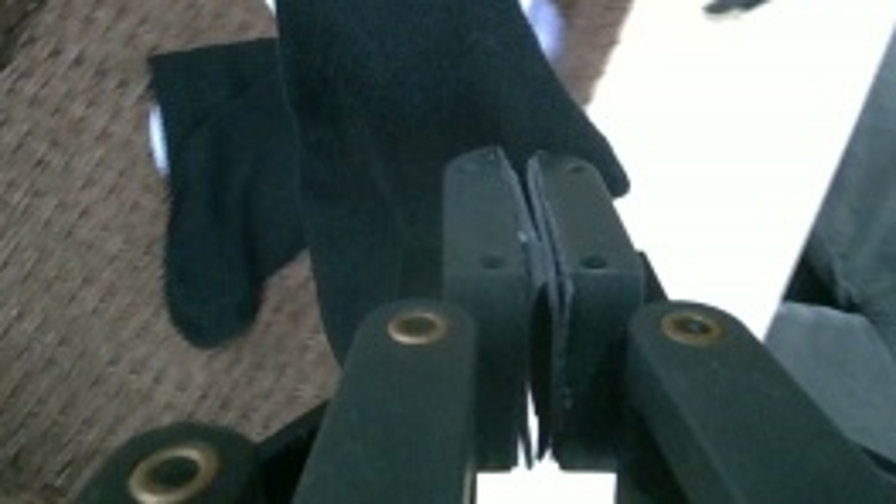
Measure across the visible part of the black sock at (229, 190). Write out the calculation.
Physical span ~ 14.2 cm
Edges: (222, 47), (237, 336)
Span in the image = sqrt((237 - 222)**2 + (336 - 47)**2) = 289 px
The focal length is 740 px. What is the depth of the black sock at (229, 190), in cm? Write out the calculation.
Distance = focal length * physical span / span in the image = 740 * 14.2 / 289 = 36.4 cm
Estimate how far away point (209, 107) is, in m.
0.358
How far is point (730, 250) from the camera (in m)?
0.413
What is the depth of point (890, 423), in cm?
54.9
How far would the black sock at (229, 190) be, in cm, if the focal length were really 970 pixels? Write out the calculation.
Distance = focal length * physical span / span in the image = 970 * 14.2 / 289 = 47.7 cm
